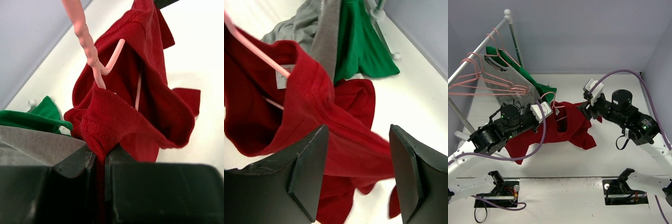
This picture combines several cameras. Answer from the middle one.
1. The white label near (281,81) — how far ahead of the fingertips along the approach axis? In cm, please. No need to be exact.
5 cm
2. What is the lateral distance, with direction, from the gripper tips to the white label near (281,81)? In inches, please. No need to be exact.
3 in to the left
